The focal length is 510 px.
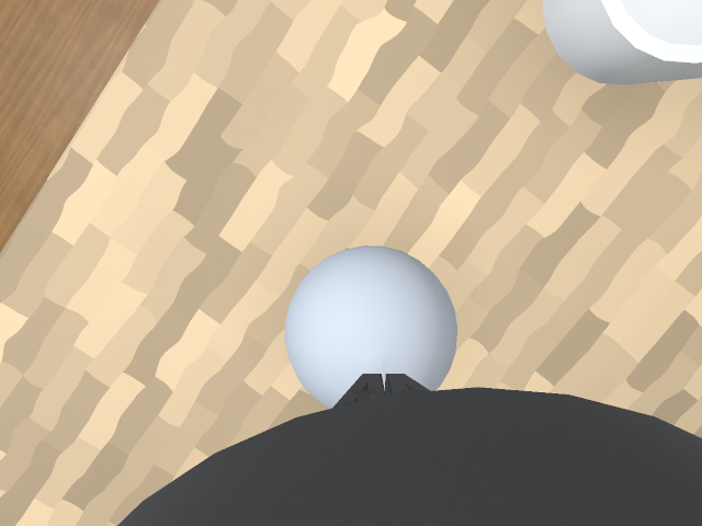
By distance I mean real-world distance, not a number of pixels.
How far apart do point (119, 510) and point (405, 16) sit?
0.865ft

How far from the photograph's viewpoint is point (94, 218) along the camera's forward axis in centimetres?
22.2

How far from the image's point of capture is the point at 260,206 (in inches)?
8.75

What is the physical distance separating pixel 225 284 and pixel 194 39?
4.10 inches

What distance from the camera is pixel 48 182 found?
219 millimetres

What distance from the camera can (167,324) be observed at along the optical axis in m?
0.23

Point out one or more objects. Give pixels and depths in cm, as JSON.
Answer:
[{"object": "ball", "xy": [369, 322], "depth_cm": 16.6}]

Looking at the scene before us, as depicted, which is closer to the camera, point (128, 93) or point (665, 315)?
point (128, 93)

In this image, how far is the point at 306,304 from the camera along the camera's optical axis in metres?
0.18

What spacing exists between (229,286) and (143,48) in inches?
4.18

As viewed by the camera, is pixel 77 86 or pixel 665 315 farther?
pixel 77 86

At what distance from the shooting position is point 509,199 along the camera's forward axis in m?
0.22

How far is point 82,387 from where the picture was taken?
0.773ft

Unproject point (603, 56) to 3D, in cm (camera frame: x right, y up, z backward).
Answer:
(9.5, 7.7, -19.0)

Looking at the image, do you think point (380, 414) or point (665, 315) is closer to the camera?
point (380, 414)

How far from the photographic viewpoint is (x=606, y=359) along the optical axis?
23.8 cm

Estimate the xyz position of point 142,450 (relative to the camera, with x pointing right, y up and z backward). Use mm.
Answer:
(-100, -90, -242)
